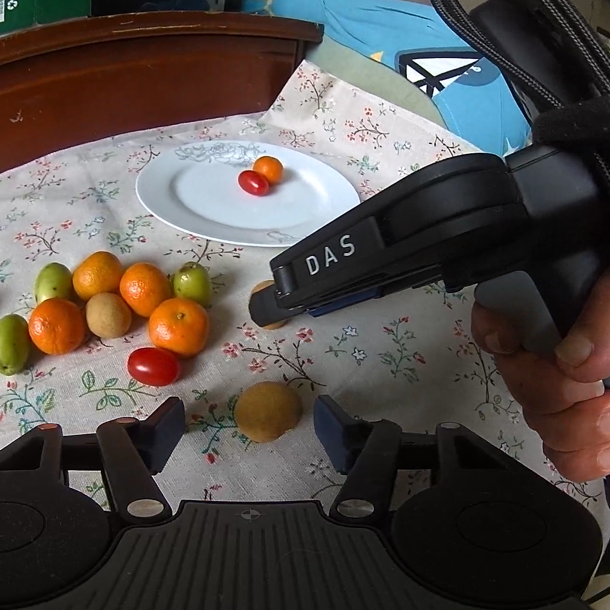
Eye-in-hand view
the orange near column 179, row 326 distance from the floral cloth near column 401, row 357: 5.2 in
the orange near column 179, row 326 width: 1.3 in
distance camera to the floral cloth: 8.1 in
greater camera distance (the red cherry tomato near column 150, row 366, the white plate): the white plate
